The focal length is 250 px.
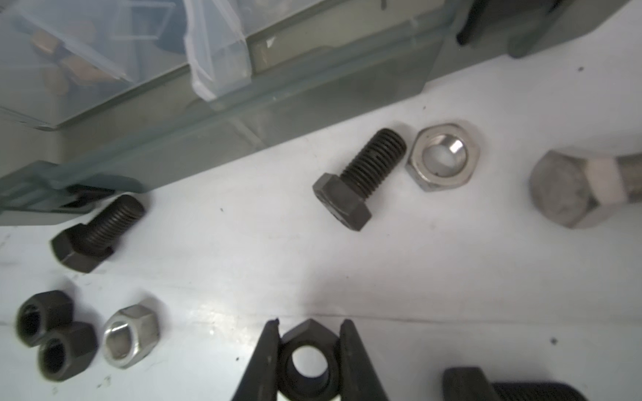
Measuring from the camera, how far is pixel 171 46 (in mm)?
123

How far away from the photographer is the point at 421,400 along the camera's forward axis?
10.5cm

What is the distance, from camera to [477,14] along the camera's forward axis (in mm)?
71

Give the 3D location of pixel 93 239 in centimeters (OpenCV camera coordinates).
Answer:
(-11.9, 1.9, 12.3)

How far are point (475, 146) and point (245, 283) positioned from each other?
117 mm

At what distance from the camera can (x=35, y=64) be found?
0.110 metres

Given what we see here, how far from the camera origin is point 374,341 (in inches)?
4.34

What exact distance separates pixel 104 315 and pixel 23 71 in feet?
0.414

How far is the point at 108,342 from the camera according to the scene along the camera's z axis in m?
0.121

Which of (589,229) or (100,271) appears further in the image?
(100,271)

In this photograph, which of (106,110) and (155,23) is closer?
(155,23)

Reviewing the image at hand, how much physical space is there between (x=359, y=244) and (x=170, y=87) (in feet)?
0.455

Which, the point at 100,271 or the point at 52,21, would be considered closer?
the point at 52,21

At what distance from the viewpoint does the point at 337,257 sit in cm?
11.6

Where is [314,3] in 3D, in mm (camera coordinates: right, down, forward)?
(-4, -95, 124)

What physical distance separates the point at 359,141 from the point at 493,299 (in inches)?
3.23

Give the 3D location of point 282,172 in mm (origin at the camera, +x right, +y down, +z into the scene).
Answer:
(-20, -13, 125)

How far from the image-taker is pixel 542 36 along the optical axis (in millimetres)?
94

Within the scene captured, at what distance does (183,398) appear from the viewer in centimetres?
12.3

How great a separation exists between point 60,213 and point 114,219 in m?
0.032

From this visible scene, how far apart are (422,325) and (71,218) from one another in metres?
0.198
